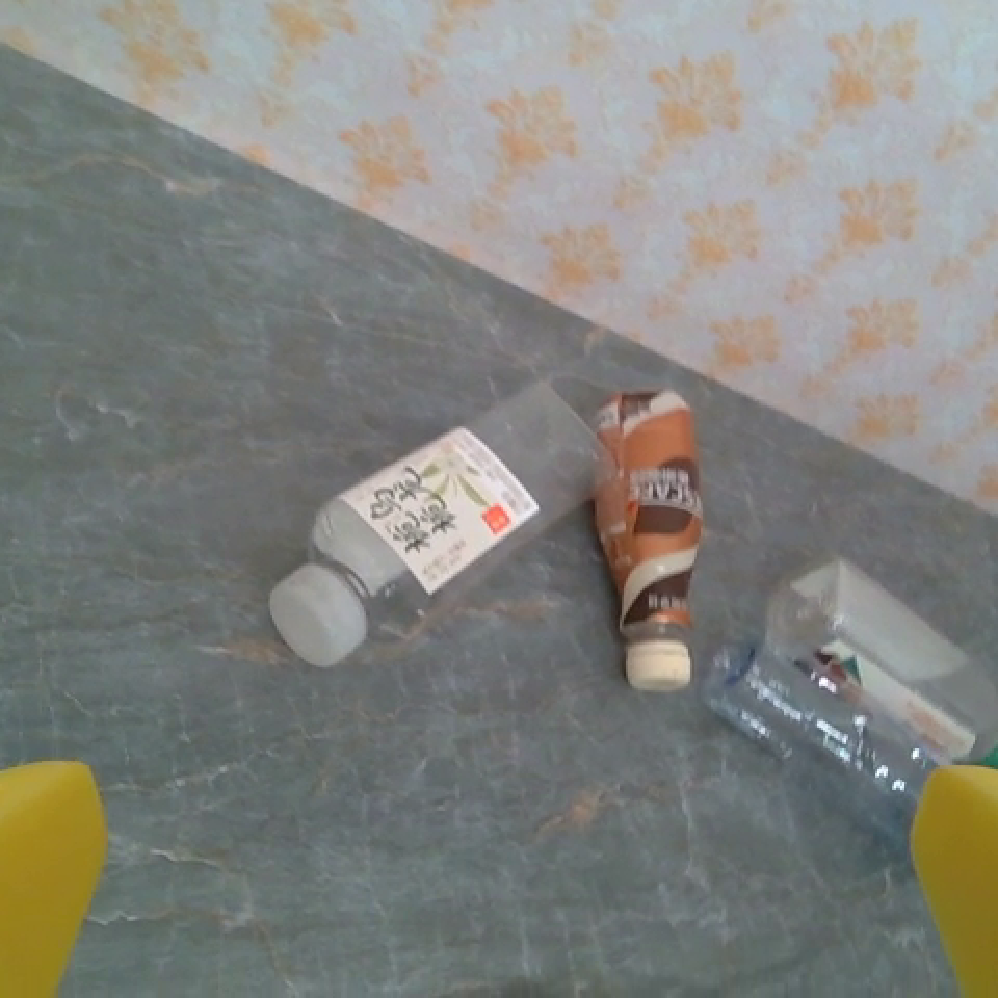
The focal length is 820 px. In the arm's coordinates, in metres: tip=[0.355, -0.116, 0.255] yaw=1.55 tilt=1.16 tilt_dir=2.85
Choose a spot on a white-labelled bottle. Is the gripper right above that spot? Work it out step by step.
White-labelled bottle: pixel (414, 531)
Spot straight below the gripper: (143, 991)
Gap right in the image ≈ 0.062 m
Gap up in the image ≈ 0.170 m
Image right, in the arm's axes = (cos(yaw), sin(yaw)) = (cos(1.55), sin(1.55)) = (0.021, 1.000)
Image up, in the arm's axes = (-sin(yaw), cos(yaw)) = (-1.000, 0.021)
Move = gap right × image right + gap up × image up = 0.062 × (0.021, 1.000) + 0.170 × (-1.000, 0.021) = (-0.169, 0.066) m
Goal = tip + move = (0.355, -0.116) + (-0.169, 0.066) = (0.186, -0.050) m
Distance to move = √((-0.169)² + 0.066²) = 0.181 m
Lined up (within 0.02 m)? 0.181 ≥ 0.02, so no
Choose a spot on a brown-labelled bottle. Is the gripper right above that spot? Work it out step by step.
Brown-labelled bottle: pixel (651, 522)
Spot straight below the gripper: (143, 991)
Gap right in the image ≈ 0.195 m
Gap up in the image ≈ 0.217 m
Image right, in the arm's axes = (cos(yaw), sin(yaw)) = (cos(1.55), sin(1.55)) = (0.021, 1.000)
Image up, in the arm's axes = (-sin(yaw), cos(yaw)) = (-1.000, 0.021)
Move = gap right × image right + gap up × image up = 0.195 × (0.021, 1.000) + 0.217 × (-1.000, 0.021) = (-0.213, 0.200) m
Goal = tip + move = (0.355, -0.116) + (-0.213, 0.200) = (0.142, 0.084) m
Distance to move = √((-0.213)² + 0.200²) = 0.292 m
Lined up (within 0.02 m)? 0.292 ≥ 0.02, so no
